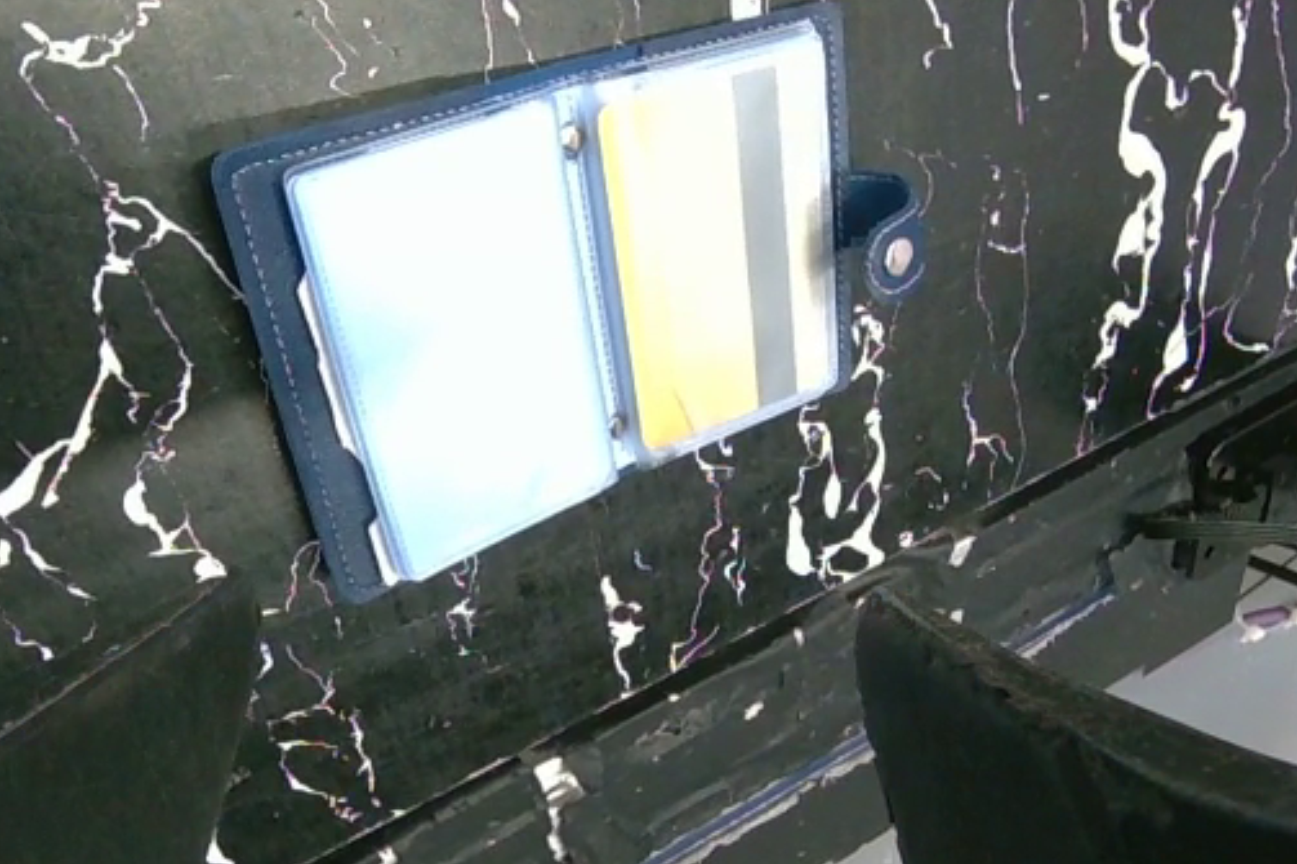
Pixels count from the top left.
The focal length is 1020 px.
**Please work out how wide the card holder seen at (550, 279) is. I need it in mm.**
approximately 99 mm

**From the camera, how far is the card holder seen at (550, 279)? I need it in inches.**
approximately 8.9 in

